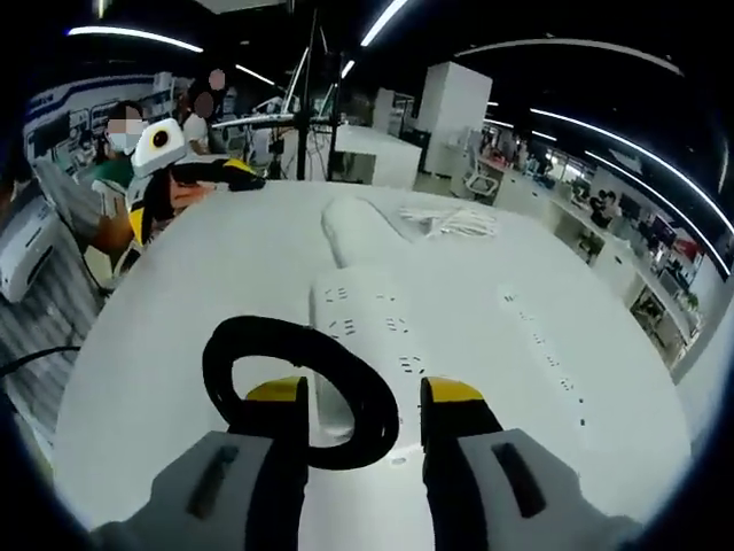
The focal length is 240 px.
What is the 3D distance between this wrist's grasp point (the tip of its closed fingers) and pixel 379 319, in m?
0.098

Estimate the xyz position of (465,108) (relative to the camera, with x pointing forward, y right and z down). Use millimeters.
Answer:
(3541, 1917, -3192)

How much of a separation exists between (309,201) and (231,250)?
9.54 inches

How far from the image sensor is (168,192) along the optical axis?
247mm

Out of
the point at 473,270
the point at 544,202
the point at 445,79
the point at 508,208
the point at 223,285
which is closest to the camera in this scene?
the point at 223,285

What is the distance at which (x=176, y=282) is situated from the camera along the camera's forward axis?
25.3 cm

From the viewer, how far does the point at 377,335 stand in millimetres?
209

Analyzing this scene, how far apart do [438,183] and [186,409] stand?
175.68 inches

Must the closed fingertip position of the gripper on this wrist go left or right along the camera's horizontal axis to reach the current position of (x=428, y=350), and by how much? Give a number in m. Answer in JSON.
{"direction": "right", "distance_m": 0.055}

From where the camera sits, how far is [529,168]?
314.8 centimetres

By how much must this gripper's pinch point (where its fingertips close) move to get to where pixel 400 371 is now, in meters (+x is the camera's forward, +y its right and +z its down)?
(0.055, 0.018, 0.022)

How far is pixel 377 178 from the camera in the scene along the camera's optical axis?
2.040 m

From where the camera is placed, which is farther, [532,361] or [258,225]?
[258,225]

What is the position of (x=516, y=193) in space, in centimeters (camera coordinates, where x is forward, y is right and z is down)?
(227.9, 174.5, -94.1)

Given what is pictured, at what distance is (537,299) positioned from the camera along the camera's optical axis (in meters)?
0.348

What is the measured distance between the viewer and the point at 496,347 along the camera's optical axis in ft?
0.831

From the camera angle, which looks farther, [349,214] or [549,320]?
[349,214]

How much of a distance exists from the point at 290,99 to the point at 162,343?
76.0cm

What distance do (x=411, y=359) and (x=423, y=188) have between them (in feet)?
11.897

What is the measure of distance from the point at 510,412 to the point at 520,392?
32 mm

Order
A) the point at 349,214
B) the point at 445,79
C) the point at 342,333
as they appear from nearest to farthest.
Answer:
the point at 342,333 < the point at 349,214 < the point at 445,79

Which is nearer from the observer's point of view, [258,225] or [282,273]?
[282,273]

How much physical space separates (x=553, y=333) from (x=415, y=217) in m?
0.338

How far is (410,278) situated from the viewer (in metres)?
0.338

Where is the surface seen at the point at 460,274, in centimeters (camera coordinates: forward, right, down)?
(36.6, 15.2, 0.0)

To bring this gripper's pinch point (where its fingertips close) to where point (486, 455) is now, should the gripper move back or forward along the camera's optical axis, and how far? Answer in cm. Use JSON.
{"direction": "back", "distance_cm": 8.0}

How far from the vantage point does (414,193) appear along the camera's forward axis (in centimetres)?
68.0
